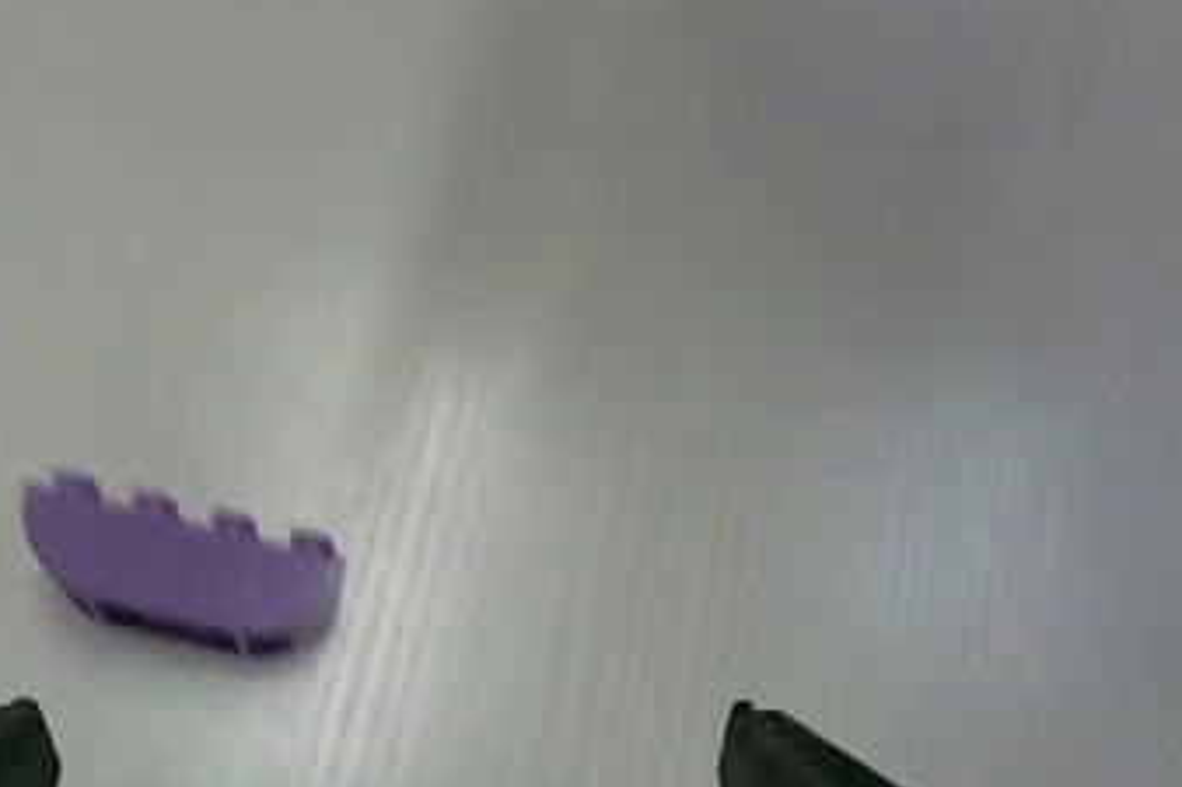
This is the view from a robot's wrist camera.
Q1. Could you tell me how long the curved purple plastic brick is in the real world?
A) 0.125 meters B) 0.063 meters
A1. B)

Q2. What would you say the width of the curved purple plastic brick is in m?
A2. 0.022 meters

